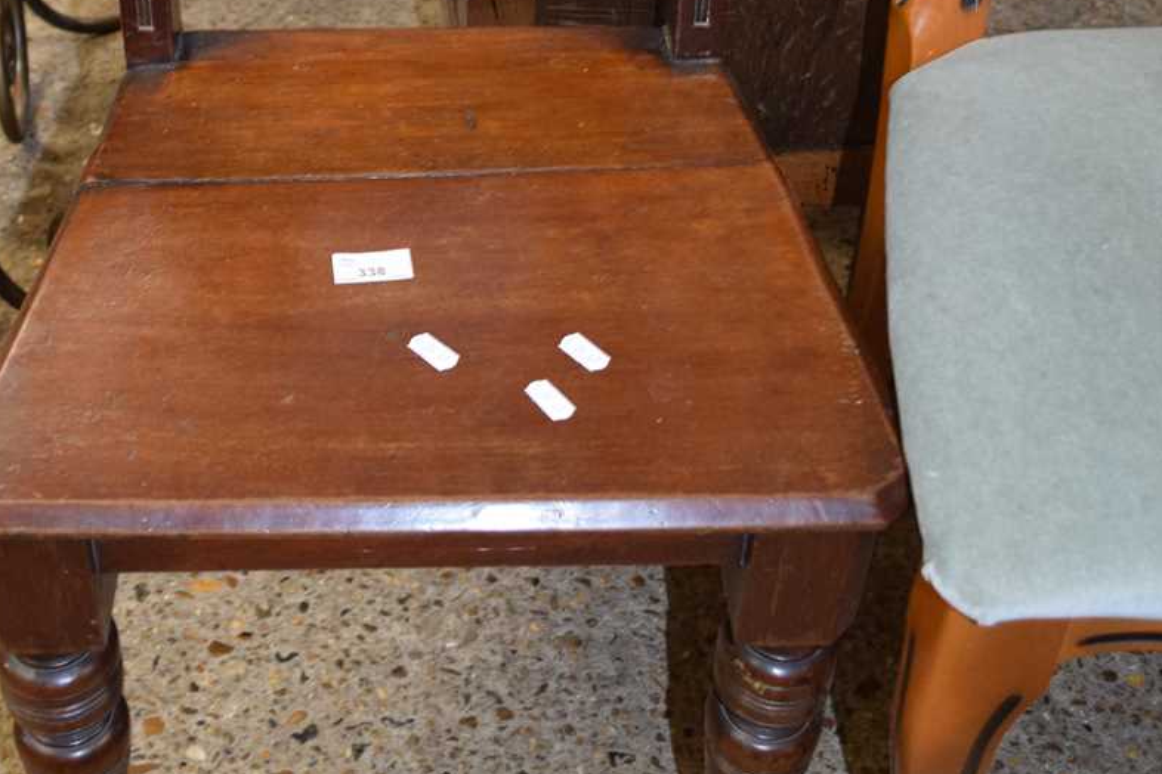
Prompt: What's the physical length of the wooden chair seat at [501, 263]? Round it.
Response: around 0.4 m

